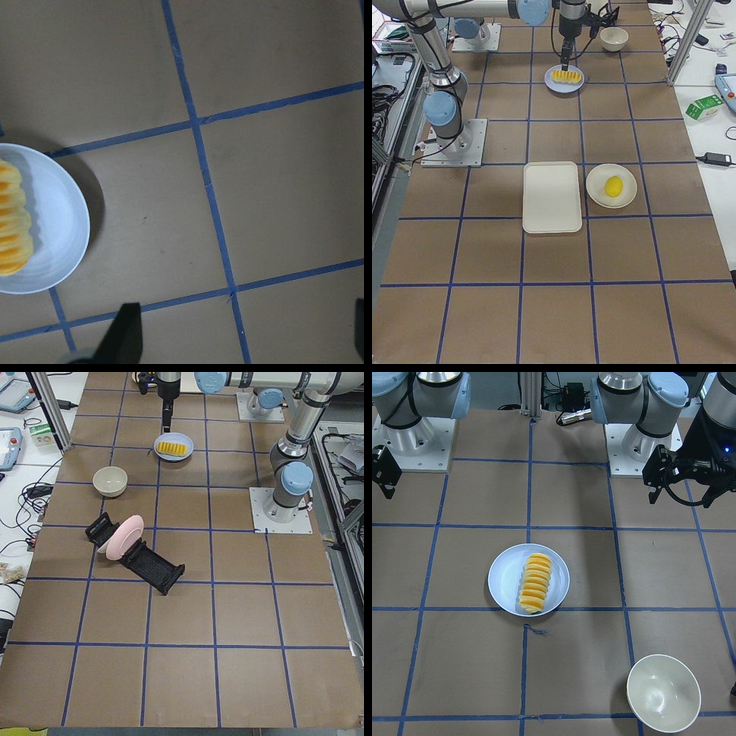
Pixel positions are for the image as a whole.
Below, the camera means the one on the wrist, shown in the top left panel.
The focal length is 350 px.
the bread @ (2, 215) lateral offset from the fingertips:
Left 11 in.
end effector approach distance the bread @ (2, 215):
11 in.
